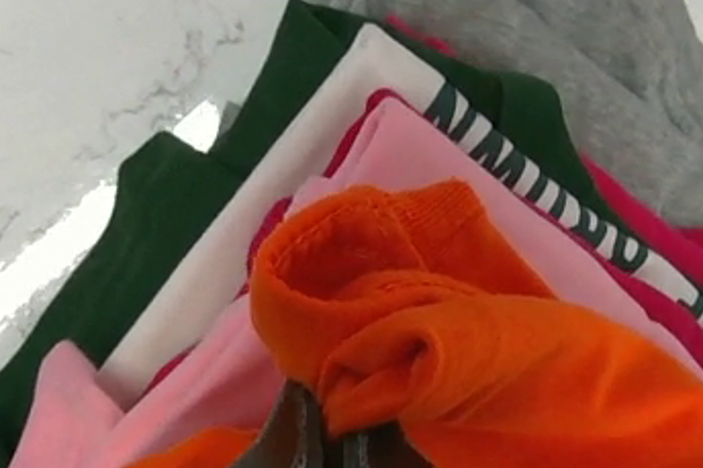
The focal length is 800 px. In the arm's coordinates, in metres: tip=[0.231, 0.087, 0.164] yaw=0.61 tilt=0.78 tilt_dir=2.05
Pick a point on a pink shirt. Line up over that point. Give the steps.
Pink shirt: at (426, 158)
Where the gripper would land: (287, 297)
Offset right in the picture ≈ 0.028 m
Offset up in the picture ≈ 0.046 m
Picture right, in the arm's axes = (cos(yaw), sin(yaw)) = (cos(0.61), sin(0.61)) = (0.820, 0.573)
Picture up, in the arm's axes = (-sin(yaw), cos(yaw)) = (-0.573, 0.820)
Move = offset right * picture right + offset up * picture up = 0.028 * (0.820, 0.573) + 0.046 * (-0.573, 0.820) = (-0.003, 0.054) m
Goal = tip + move = (0.231, 0.087) + (-0.003, 0.054) = (0.228, 0.141) m
Distance to move = sqrt((-0.003)^2 + 0.054^2) = 0.054 m
Lined up to begin with (within 0.02 m)? 0.054 >= 0.02, so no
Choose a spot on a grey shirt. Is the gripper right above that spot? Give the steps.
Grey shirt: at (579, 3)
Where the gripper would land: (287, 297)
Offset right in the picture ≈ 0.105 m
Offset up in the picture ≈ 0.107 m
Picture right, in the arm's axes = (cos(yaw), sin(yaw)) = (cos(0.61), sin(0.61)) = (0.820, 0.573)
Picture up, in the arm's axes = (-sin(yaw), cos(yaw)) = (-0.573, 0.820)
Move = offset right * picture right + offset up * picture up = 0.105 * (0.820, 0.573) + 0.107 * (-0.573, 0.820) = (0.025, 0.148) m
Goal = tip + move = (0.231, 0.087) + (0.025, 0.148) = (0.256, 0.235) m
Distance to move = sqrt(0.025^2 + 0.148^2) = 0.150 m
Lined up (within 0.02 m)? 0.150 >= 0.02, so no
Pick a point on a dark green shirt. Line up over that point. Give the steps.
Dark green shirt: at (162, 240)
Where the gripper would land: (287, 297)
Offset right in the picture ≈ -0.042 m
Offset up in the picture ≈ 0.023 m
Picture right, in the arm's axes = (cos(yaw), sin(yaw)) = (cos(0.61), sin(0.61)) = (0.820, 0.573)
Picture up, in the arm's axes = (-sin(yaw), cos(yaw)) = (-0.573, 0.820)
Move = offset right * picture right + offset up * picture up = -0.042 * (0.820, 0.573) + 0.023 * (-0.573, 0.820) = (-0.048, -0.005) m
Goal = tip + move = (0.231, 0.087) + (-0.048, -0.005) = (0.183, 0.082) m
Distance to move = sqrt((-0.048)^2 + (-0.005)^2) = 0.048 m
Lined up to begin with (within 0.02 m)? 0.048 >= 0.02, so no
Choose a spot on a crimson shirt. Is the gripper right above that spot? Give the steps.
Crimson shirt: at (701, 340)
Where the gripper would land: (287, 297)
Offset right in the picture ≈ 0.128 m
Offset up in the picture ≈ -0.009 m
Picture right, in the arm's axes = (cos(yaw), sin(yaw)) = (cos(0.61), sin(0.61)) = (0.820, 0.573)
Picture up, in the arm's axes = (-sin(yaw), cos(yaw)) = (-0.573, 0.820)
Move = offset right * picture right + offset up * picture up = 0.128 * (0.820, 0.573) + (-0.009) * (-0.573, 0.820) = (0.110, 0.066) m
Goal = tip + move = (0.231, 0.087) + (0.110, 0.066) = (0.341, 0.153) m
Distance to move = sqrt(0.110^2 + 0.066^2) = 0.128 m
Lined up (within 0.02 m)? 0.128 >= 0.02, so no
